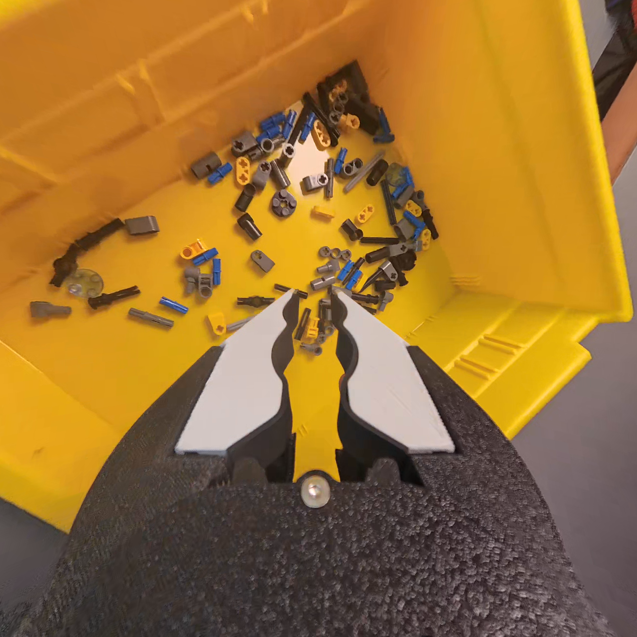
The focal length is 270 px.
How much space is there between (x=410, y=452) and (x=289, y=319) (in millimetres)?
71

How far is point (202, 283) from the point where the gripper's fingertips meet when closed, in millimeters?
70

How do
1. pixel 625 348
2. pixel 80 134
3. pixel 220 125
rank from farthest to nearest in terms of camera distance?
1. pixel 625 348
2. pixel 220 125
3. pixel 80 134

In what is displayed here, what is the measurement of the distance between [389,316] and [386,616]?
0.618 ft

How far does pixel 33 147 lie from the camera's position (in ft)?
0.268

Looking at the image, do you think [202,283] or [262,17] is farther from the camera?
[202,283]

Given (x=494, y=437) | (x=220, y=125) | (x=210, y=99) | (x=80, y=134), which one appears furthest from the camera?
(x=220, y=125)

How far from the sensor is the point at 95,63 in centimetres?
7.2

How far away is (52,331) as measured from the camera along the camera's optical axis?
146 mm

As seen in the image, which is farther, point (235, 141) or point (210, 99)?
point (235, 141)

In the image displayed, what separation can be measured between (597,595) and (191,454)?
76.9cm

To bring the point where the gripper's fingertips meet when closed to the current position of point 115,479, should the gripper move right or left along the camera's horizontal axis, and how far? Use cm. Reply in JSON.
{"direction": "left", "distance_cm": 4.3}

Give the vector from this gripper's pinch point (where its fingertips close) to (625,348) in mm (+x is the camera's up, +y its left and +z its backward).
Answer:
(-46, -328, -133)

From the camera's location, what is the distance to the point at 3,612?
0.558 ft

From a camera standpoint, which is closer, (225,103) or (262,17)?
(262,17)

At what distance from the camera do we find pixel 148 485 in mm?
56

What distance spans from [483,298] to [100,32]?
24.1 centimetres

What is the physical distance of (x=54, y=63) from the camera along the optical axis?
0.067 metres

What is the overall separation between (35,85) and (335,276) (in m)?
0.151

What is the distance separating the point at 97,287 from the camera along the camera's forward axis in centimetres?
14.6

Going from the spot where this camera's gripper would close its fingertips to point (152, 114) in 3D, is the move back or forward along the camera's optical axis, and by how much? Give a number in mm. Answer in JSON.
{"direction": "back", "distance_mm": 53}

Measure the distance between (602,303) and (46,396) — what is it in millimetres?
308

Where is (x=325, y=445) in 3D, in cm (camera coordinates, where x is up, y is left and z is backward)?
(-8.8, -0.5, -18.6)

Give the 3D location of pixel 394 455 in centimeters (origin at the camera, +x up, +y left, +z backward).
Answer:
(-3.3, -1.8, -6.4)

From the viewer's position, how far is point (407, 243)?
202mm

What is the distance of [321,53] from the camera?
134 mm

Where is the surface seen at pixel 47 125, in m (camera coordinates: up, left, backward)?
(0.057, 0.080, -0.079)
